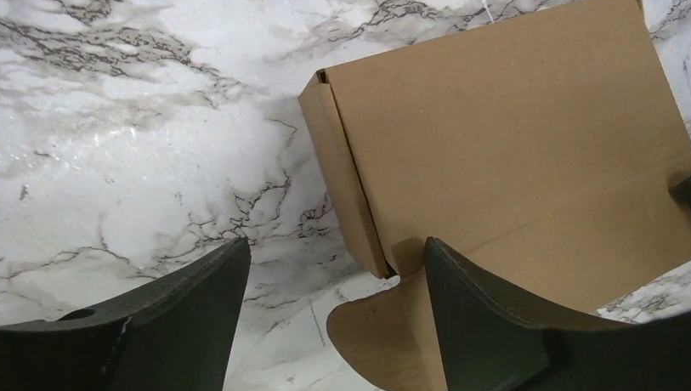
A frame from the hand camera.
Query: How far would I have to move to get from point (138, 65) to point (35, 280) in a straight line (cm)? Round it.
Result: Estimated: 11cm.
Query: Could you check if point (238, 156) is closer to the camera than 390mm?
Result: yes
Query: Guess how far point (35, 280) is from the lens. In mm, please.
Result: I'd say 173mm.
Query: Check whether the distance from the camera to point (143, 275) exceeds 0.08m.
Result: yes
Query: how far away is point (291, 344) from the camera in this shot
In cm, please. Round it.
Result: Roughly 21cm.
